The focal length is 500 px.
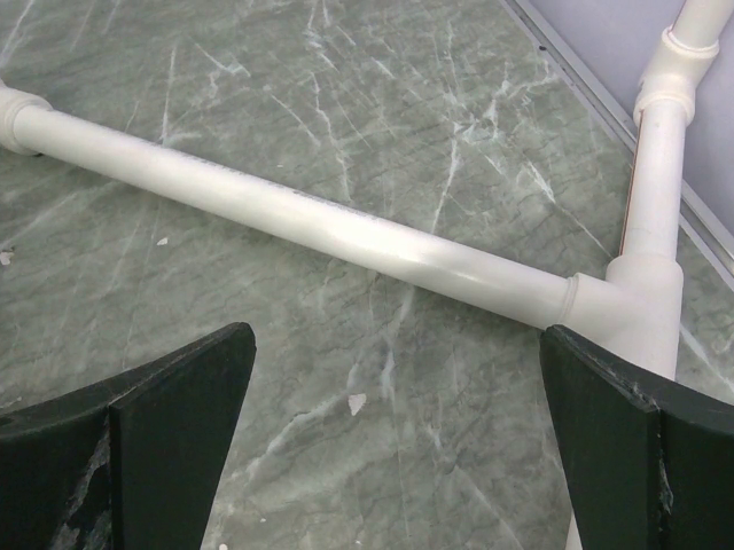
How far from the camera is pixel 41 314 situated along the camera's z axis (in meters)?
0.25

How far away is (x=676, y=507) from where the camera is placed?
6.8cm

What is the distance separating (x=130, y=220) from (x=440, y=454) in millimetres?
201

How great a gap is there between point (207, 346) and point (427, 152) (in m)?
0.20

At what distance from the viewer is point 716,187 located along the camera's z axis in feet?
0.95

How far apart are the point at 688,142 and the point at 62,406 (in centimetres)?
35.2

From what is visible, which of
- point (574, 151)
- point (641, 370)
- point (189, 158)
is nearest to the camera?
point (641, 370)

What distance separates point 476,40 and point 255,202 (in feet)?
0.70

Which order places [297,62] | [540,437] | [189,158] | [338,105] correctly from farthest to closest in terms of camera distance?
[297,62] > [338,105] > [189,158] > [540,437]

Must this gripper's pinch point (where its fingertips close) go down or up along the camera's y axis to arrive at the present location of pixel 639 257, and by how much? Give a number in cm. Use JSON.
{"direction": "up", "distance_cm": 2.6}

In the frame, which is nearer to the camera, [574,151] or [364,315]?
[364,315]

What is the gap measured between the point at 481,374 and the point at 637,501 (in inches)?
5.49

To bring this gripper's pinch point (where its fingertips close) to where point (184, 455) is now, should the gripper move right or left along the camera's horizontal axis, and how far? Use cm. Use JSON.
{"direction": "left", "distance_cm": 4.8}

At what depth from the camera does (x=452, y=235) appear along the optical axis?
0.856 ft

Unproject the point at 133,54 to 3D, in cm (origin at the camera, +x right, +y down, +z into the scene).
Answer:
(-15.8, -15.0, 35.3)

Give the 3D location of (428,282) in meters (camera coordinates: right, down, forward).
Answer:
(0.028, 0.003, 0.227)

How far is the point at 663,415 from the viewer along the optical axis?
7.4cm

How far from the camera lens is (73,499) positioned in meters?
0.08

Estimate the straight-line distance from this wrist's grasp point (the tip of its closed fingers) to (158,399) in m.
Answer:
0.07

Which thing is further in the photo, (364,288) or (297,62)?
(297,62)

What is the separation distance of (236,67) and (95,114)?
0.300ft

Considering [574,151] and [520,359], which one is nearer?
[520,359]

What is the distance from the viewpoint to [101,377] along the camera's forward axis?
0.23m

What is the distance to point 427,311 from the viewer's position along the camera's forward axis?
23.8 centimetres

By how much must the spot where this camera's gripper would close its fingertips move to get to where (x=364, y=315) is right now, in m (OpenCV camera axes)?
(-0.010, 0.001, 0.090)

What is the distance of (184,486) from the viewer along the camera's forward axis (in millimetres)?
110

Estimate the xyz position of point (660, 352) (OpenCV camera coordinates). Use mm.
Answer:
(118, 31, 190)
